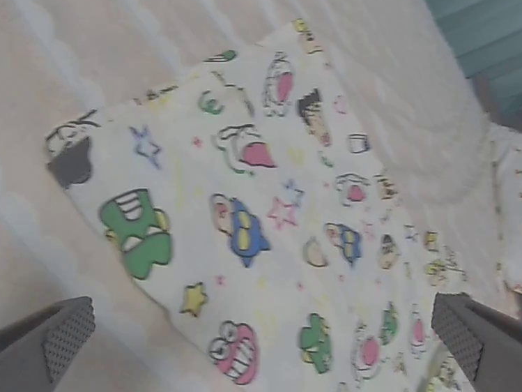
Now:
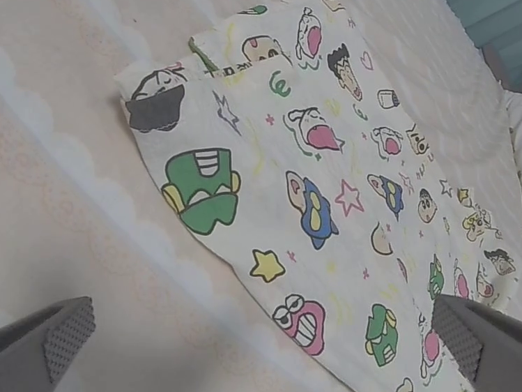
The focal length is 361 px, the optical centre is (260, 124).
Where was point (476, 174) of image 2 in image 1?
[448, 214]
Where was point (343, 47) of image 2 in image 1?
[315, 92]
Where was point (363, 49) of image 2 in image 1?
[337, 93]
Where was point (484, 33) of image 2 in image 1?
[476, 63]
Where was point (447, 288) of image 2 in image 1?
[400, 331]
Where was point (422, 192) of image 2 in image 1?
[385, 238]
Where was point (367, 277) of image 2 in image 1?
[309, 330]
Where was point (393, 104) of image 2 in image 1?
[364, 148]
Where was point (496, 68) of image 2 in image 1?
[485, 99]
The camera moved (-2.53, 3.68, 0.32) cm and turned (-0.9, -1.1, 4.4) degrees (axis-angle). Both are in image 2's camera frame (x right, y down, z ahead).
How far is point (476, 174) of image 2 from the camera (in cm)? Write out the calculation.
Same point in image 1: (448, 214)
Lens distortion: too large to triangulate
Depth ≈ 58.7 cm
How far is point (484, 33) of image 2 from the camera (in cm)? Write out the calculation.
Same point in image 1: (476, 63)
Lens distortion: too large to triangulate
Depth ≈ 150.5 cm
